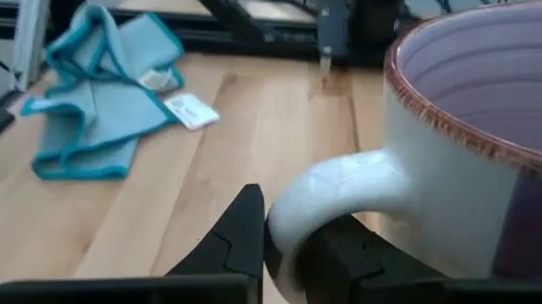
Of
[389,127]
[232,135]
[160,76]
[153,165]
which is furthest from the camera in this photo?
[160,76]

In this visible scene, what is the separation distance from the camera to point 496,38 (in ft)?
0.403

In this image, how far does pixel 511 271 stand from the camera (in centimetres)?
7.3

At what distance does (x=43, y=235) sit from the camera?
246 mm

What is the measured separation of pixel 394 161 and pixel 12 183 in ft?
0.979

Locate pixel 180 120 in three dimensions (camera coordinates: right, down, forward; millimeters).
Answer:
(-84, -29, 341)

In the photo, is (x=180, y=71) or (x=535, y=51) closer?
(x=535, y=51)

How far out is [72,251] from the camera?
0.783 feet

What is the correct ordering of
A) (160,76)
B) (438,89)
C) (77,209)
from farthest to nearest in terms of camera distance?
(160,76) → (77,209) → (438,89)

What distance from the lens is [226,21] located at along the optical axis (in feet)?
1.370

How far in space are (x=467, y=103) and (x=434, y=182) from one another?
0.065 m

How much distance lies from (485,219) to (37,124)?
14.42 inches

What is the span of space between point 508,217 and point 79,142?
0.297m

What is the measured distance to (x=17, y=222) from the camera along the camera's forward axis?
25.3 centimetres

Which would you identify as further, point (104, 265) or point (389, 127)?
point (104, 265)

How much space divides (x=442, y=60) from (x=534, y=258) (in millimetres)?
69

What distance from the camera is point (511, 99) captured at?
5.12 inches

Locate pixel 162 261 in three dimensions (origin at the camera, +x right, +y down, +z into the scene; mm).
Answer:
(-69, 70, 237)

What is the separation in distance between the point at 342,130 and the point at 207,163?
0.418ft

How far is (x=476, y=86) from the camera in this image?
0.127 m

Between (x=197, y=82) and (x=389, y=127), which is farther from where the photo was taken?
(x=197, y=82)

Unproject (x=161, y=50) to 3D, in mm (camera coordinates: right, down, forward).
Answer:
(-117, -109, 392)

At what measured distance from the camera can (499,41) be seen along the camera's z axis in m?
0.123
